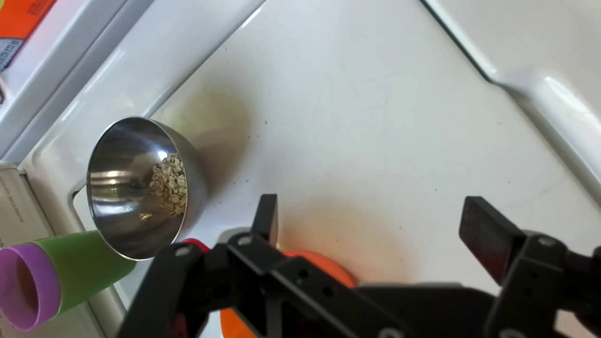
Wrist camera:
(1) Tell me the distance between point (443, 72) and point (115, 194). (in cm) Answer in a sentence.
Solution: The 3D distance between point (443, 72) and point (115, 194) comes to 31.0 centimetres.
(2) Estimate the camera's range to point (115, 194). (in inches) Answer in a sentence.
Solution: The distance between the lens and point (115, 194) is 13.1 inches.
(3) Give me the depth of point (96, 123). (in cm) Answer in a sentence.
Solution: The estimated depth of point (96, 123) from the camera is 40.0 centimetres.
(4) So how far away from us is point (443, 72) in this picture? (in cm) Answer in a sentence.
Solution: From where the picture was taken, point (443, 72) is about 25.5 centimetres away.
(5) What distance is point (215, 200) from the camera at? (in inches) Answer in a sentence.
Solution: The estimated depth of point (215, 200) from the camera is 13.5 inches.
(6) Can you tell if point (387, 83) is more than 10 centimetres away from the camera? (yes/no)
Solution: yes
